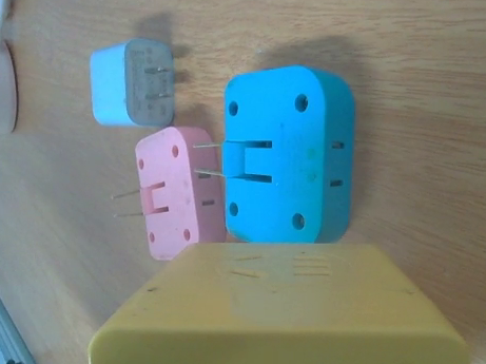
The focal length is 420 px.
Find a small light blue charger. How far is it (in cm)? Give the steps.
Position in the image: (133, 82)
Edge pixels: (132, 39), (132, 126)
Apparent span = 126 - 39 = 87 px
Real span ≈ 4.1 cm
Depth = focal length * real span / apparent span = 420 * 4.1 / 87 = 19.8 cm
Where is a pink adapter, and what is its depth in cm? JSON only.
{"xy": [177, 190], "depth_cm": 19.9}
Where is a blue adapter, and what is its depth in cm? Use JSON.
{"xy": [286, 154], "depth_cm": 14.4}
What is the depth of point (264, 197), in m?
0.15
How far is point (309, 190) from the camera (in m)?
0.14
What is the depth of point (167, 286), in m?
0.08
